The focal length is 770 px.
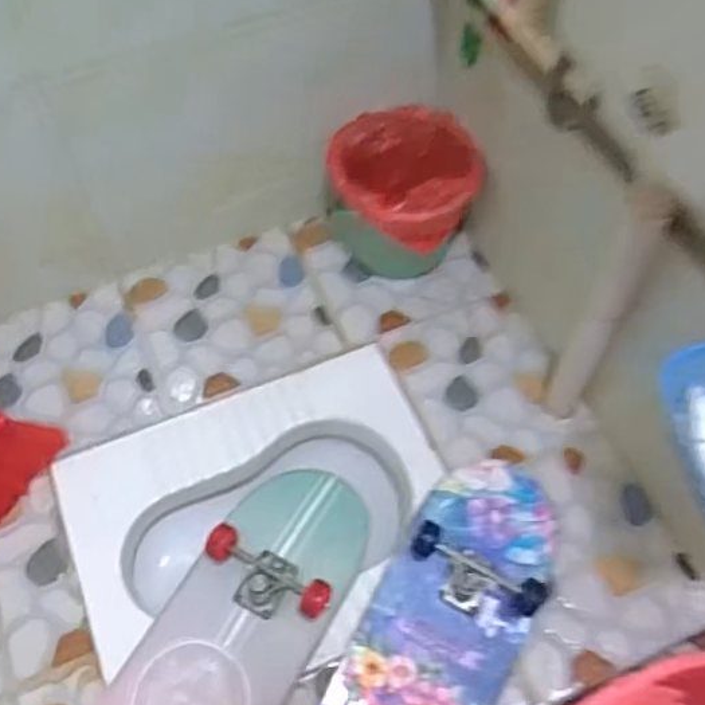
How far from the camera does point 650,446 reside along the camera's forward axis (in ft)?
3.64

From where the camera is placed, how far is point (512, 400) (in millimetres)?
1187

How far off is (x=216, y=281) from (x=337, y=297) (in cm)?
21.2

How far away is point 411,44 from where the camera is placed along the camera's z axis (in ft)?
3.88

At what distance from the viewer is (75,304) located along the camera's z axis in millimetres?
1237

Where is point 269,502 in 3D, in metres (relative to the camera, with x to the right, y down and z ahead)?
(-0.119, 0.215, 1.097)

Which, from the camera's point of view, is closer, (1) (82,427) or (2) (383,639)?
(2) (383,639)

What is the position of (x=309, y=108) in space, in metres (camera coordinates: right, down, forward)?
(-0.068, -0.389, 1.224)

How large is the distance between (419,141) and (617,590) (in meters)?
0.74

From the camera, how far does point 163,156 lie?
1157 millimetres

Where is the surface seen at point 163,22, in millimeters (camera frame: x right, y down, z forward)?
(-244, -426, 990)

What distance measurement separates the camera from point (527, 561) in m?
1.07

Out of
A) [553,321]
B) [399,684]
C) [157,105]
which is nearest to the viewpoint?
[399,684]

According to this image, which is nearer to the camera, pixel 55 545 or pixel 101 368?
pixel 55 545

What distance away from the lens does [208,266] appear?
4.354ft

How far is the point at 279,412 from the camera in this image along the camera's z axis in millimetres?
1191

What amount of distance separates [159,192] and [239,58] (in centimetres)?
24.3

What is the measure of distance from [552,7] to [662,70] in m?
0.27

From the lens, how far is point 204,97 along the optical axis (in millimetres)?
1121

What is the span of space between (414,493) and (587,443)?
10.74 inches

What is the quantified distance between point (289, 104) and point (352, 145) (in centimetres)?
11.7

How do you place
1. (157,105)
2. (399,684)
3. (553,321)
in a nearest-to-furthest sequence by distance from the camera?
(399,684)
(157,105)
(553,321)

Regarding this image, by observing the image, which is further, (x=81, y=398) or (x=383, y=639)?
(x=81, y=398)
